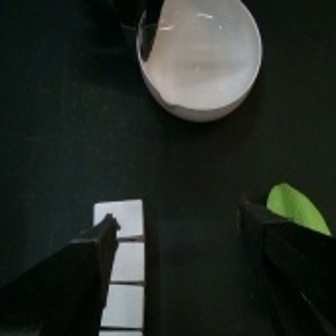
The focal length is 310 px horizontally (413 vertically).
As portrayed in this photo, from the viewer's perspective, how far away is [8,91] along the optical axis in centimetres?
28.4

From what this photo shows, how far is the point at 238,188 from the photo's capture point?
0.264m

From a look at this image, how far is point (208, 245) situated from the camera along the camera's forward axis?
24.9 cm

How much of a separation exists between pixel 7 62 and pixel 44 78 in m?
0.039

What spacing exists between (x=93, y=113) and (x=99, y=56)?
0.155 feet

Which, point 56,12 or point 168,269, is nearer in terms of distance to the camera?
point 168,269

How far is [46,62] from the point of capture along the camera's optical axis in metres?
0.294

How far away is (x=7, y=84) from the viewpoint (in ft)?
0.940

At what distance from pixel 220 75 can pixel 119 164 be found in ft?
0.366

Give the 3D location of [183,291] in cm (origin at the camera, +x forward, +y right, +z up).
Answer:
(23.8, 1.1, -7.2)

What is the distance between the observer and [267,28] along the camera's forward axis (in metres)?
0.315

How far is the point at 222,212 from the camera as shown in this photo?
257 mm

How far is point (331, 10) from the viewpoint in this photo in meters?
0.324

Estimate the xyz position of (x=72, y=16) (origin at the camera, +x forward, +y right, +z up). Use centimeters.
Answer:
(31.1, -9.6, 11.3)

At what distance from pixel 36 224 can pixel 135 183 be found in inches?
3.27
